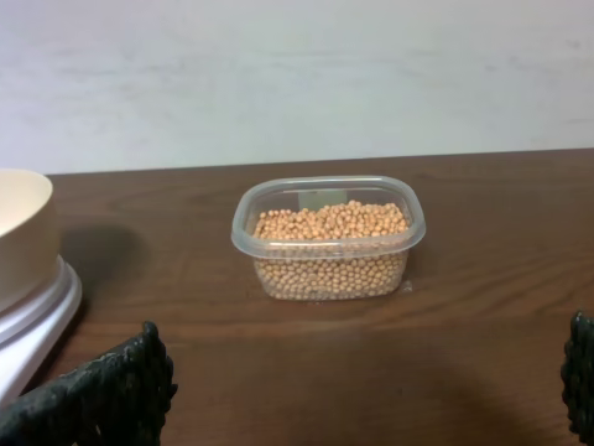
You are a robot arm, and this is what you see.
**Which way should the bowl located at (20,186) slide to get farther from the centre of the photo, right or left?**
left

**To centre the scale located at (11,340) in the photo, should the scale located at (11,340) be slid left or right, as seen from the camera?**
right

